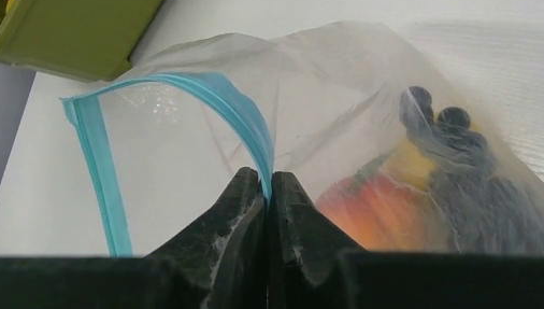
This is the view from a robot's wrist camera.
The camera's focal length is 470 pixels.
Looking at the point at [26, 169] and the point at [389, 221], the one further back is the point at [26, 169].
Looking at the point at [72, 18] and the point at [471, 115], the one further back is the point at [72, 18].
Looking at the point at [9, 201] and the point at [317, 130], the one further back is the point at [9, 201].
